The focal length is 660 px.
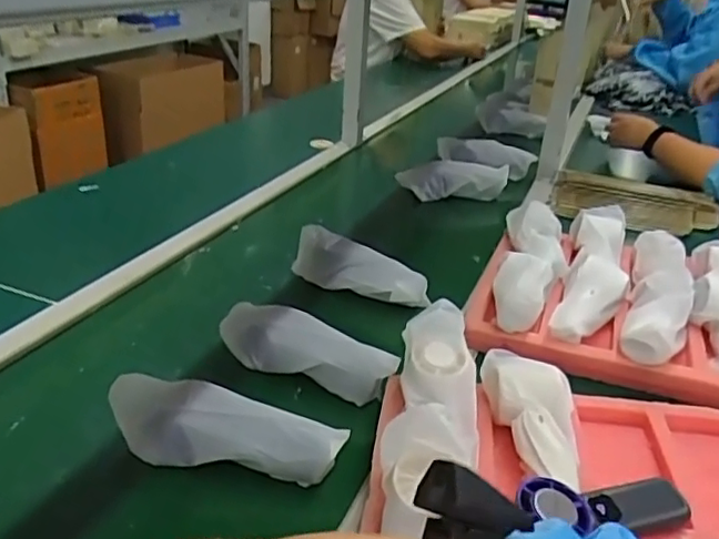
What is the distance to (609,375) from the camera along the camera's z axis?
27.71 inches

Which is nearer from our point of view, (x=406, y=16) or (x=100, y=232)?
(x=100, y=232)

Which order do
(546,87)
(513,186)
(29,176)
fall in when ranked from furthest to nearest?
(29,176), (546,87), (513,186)

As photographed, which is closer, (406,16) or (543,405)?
(543,405)

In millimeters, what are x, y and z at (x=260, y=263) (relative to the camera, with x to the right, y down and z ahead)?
(-137, -8, 904)

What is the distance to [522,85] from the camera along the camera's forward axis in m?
1.759

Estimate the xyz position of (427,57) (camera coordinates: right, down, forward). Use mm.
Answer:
(216, -674, 2081)

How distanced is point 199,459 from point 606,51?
1887 mm

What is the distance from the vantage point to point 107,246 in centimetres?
105.5

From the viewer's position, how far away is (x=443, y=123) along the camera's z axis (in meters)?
1.652

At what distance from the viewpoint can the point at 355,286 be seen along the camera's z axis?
821mm

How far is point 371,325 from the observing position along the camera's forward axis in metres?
0.848

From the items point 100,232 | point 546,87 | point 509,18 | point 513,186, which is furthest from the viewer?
point 509,18

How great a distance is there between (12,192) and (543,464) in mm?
2274

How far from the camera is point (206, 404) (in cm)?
55.3

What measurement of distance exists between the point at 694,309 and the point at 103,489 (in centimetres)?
64.6

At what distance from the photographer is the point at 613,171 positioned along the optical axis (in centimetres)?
138.7

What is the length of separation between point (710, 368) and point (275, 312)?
46.4 cm

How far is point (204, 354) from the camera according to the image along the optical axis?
695 millimetres

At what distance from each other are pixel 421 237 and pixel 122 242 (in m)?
0.516

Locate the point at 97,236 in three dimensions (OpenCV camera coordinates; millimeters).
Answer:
(-418, -52, 1044)

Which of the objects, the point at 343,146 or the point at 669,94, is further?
the point at 669,94

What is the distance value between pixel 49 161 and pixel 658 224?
82.41 inches
